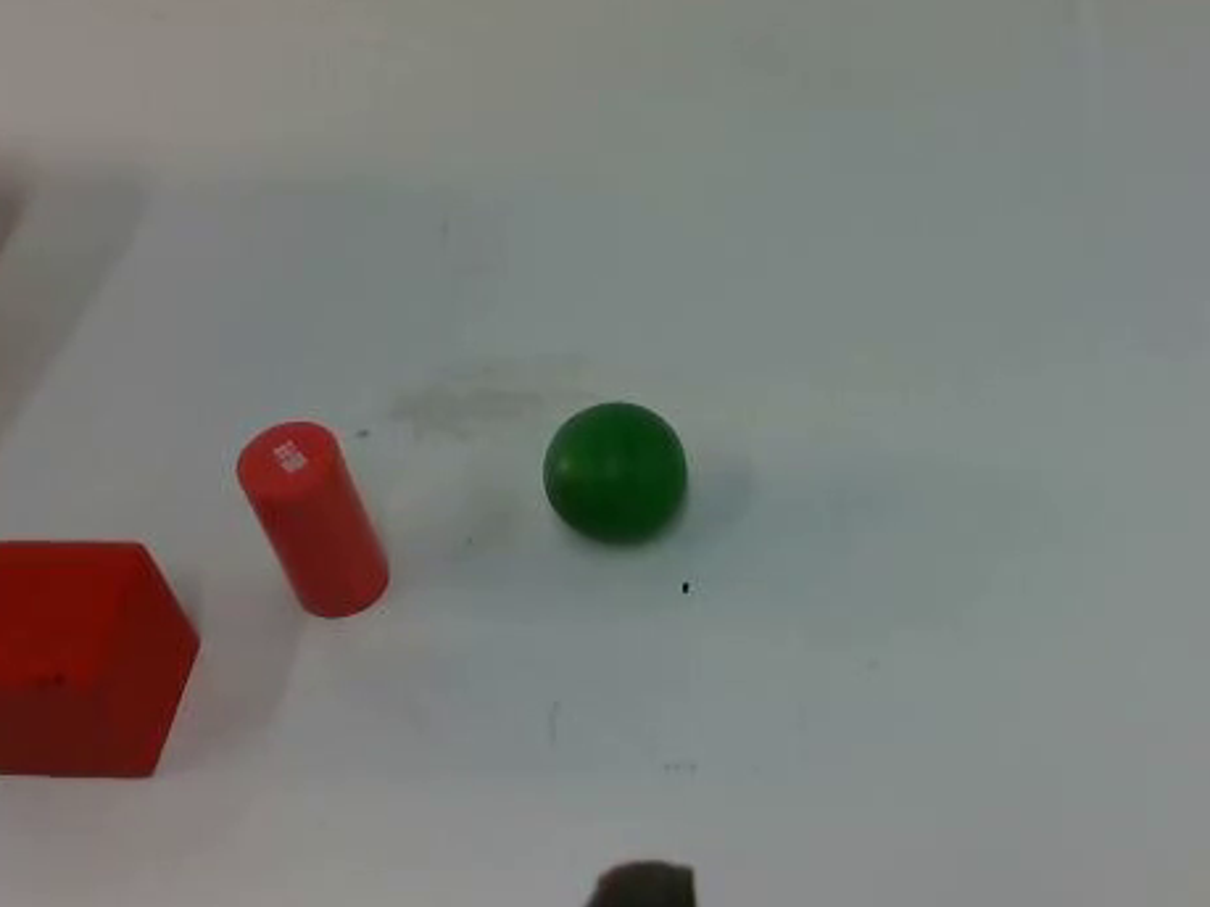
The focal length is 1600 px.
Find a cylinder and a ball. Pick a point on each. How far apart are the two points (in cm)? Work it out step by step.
Cylinder: pixel (315, 520), depth ~ 45.9 cm
Ball: pixel (615, 473), depth ~ 48.2 cm
Offset across the image ~ 8.4 cm
Depth offset = 48.2 - 45.9 = 2.3 cm
Distance = sqrt(offset across the image**2 + depth offset**2) = sqrt(8.4**2 + 2.3**2) = 8.7 cm
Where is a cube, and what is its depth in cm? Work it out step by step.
Pixel: (56, 657)
Edge pixels: (61, 541), (61, 776)
Size in the image = 776 - 541 = 235 px
Real size ~ 6.6 cm
Depth = focal length * real size / size in the image = 1600 * 6.6 / 235 = 44.9 cm
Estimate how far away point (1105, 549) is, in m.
0.493
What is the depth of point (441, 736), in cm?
46.2
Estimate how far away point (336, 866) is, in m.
0.437
